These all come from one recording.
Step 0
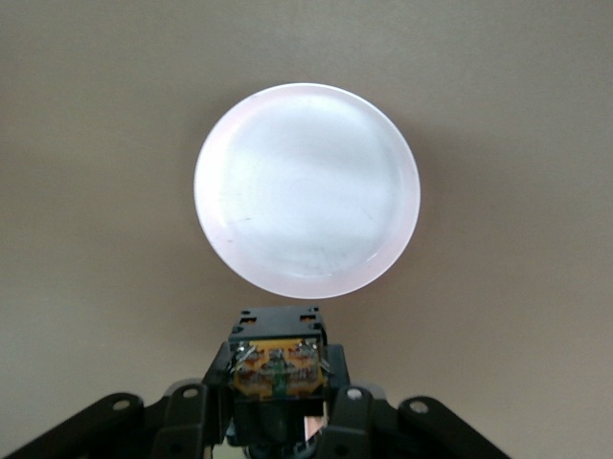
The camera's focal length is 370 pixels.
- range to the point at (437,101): 0.282 m
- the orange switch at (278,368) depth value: 0.127 m
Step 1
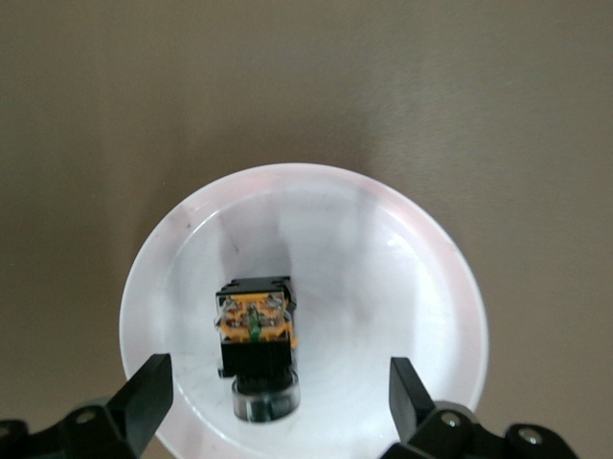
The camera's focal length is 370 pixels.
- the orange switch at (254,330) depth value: 0.175 m
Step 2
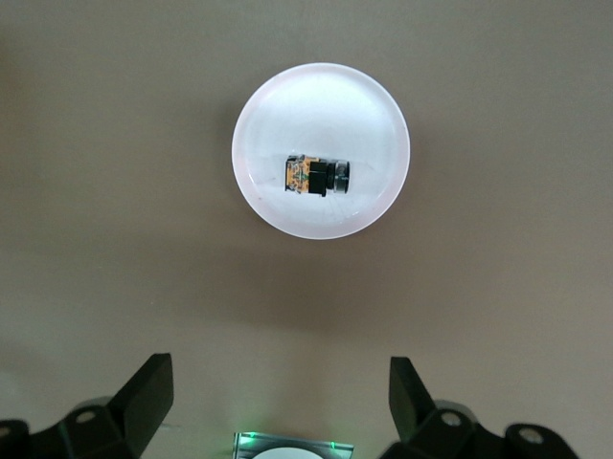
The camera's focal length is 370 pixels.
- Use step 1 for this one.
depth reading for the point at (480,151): 0.183 m
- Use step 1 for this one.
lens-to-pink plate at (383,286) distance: 0.194 m
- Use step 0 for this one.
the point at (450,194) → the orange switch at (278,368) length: 0.237 m
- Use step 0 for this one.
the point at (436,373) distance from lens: 0.383 m
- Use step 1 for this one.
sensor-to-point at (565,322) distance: 0.193 m
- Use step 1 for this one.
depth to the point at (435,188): 0.187 m
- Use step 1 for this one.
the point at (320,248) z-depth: 0.193 m
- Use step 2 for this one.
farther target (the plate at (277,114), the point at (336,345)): The point at (336,345)
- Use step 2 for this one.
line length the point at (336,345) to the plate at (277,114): 0.316 m
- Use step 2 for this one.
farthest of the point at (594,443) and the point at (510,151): The point at (594,443)
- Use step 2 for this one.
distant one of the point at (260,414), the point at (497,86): The point at (260,414)
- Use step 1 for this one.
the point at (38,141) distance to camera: 0.198 m
